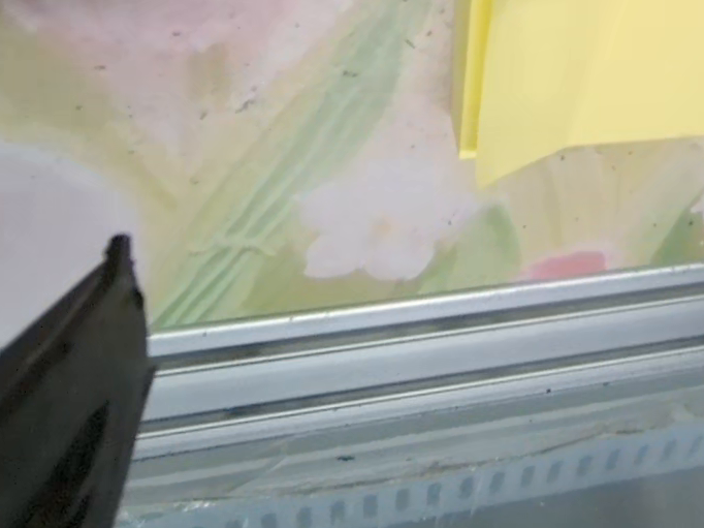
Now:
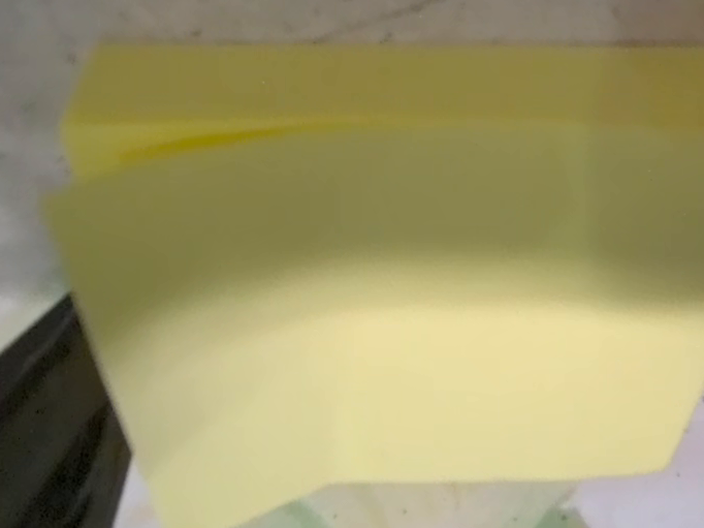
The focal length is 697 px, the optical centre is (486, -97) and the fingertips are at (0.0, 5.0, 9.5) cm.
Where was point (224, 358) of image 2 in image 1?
[537, 9]
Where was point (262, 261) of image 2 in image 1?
out of view
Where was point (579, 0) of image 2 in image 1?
out of view
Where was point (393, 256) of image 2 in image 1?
out of view
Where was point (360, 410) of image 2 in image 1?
[602, 73]
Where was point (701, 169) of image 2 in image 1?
out of view
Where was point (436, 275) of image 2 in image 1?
out of view
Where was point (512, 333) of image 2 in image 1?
out of view
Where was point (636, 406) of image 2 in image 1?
out of view
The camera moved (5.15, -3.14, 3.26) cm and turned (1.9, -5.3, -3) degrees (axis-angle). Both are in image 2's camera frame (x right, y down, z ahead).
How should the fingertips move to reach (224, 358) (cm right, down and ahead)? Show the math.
Match in image 1: (537, 9)
Lens distortion: small
Without the rotation = (537, 9) rotated by (-1.9, 5.3, 3) degrees = (597, 38)
Parallax in x = 597 - 224 = 373 px
Pixels from centre = 597 - 486 = 111 px
Depth = (focal length * move right - pixels from centre * move ahead) / parallax = (697 * 5.15 - 111 * 3.26) / 373 = (3589.55 - 361.86) / 373 = 3227.69 / 373 = 8.7 cm
Right of the camera: about -3.3 cm
Down from the camera: about 5.3 cm
From the fingertips = (right, down, depth) - fingertips = (-3.3, 5.3, 8.7) - (0.0, 5.0, 9.5) = (-3.3, 0.3, -0.8) cm
Would closing now pinch that exact spot? maybe
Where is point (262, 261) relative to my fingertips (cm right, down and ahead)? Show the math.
Match in image 1: out of view, so can't triangulate
Depth by eye: about 7.7 cm
Right of the camera: about -2.5 cm
Down from the camera: about 3.7 cm
From the fingertips = (right, down, depth) - fingertips = (-2.5, 3.7, 7.7) - (0.0, 5.0, 9.5) = (-2.5, -1.3, -1.8) cm
Would closing now pinch that exact spot? no
